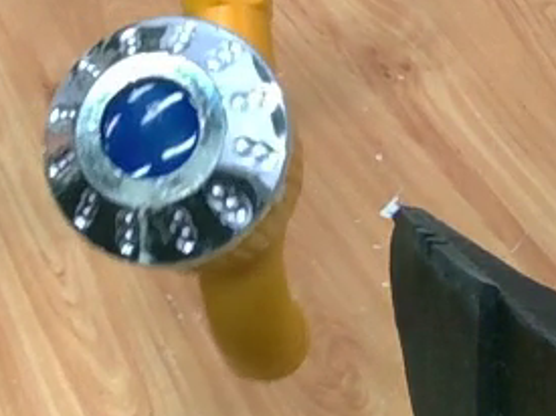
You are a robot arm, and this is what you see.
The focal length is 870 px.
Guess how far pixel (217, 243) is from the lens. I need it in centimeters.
12.8 centimeters.
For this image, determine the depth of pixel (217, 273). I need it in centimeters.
16.5 centimeters.
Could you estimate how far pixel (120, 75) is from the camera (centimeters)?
12.8 centimeters.
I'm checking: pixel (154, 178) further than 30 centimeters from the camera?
Nope.
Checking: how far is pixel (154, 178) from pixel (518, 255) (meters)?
0.294 meters.
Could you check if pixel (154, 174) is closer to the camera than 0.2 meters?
Yep.
